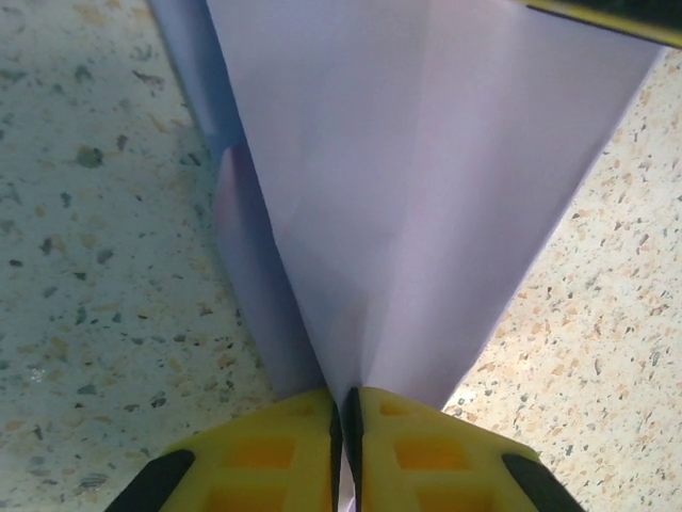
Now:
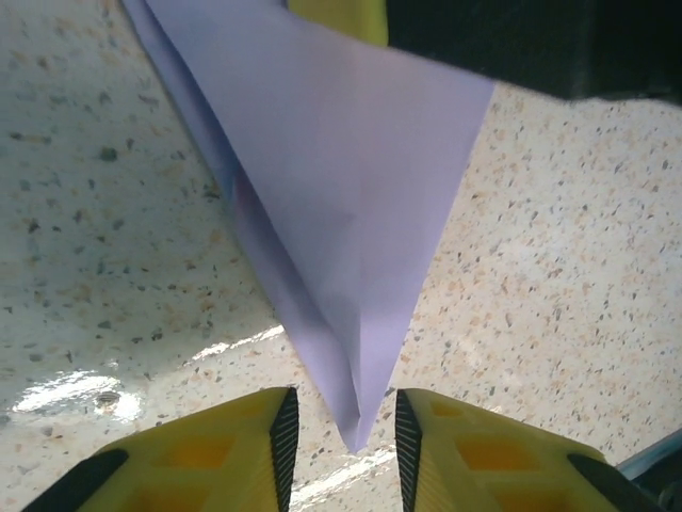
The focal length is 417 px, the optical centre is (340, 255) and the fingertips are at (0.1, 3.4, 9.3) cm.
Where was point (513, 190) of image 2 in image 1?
[622, 207]
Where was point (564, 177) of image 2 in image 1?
out of view
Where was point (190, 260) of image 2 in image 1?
[204, 303]
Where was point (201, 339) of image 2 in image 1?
[218, 404]
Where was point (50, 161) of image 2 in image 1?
[4, 167]
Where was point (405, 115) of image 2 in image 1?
[501, 107]
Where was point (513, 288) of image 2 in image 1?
[607, 329]
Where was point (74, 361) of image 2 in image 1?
[45, 437]
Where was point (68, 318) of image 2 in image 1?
[36, 383]
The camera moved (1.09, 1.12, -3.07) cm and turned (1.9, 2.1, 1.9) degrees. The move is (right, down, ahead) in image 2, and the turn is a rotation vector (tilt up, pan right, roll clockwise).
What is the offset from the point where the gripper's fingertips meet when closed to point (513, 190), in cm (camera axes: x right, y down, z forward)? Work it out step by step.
In image 1: (622, 207)
Lens distortion: small
Corrected for the turn = (622, 207) rotated by (-1.9, -2.1, -1.9) degrees = (598, 213)
Shift in x = 598 - 513 = 85 px
Pixels from centre = 598 - 340 = 258 px
Depth = (focal length · move right - pixels from centre · move ahead) / shift = (417 · 1.09 - 258 · (-3.07)) / 85 = (454.53 - (-792.06)) / 85 = 1246.59 / 85 = 14.7 cm
Right of the camera = (x - centre x) · depth / focal length = (513 - 340) · 14.7 / 417 = 6.1 cm
Down from the camera = (y - centre y) · depth / focal length = (190 - 255) · 14.7 / 417 = -2.3 cm
Offset = (right, down, depth) - fingertips = (6.1, -2.3, 14.7) - (0.1, 3.4, 9.3) = (6.0, -5.7, 5.4) cm
Between the fingers? no
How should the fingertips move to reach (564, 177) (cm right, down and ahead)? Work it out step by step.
In image 1: out of view, so can't triangulate
Depth by eye ≈ 15.1 cm
Right of the camera = (x - centre x) · depth / focal length = (564 - 340) · 15.1 / 417 = 8.1 cm
Down from the camera = (y - centre y) · depth / focal length = (177 - 255) · 15.1 / 417 = -2.8 cm
Offset = (right, down, depth) - fingertips = (8.1, -2.8, 15.1) - (0.1, 3.4, 9.3) = (8.0, -6.2, 5.8) cm
Between the fingers? no
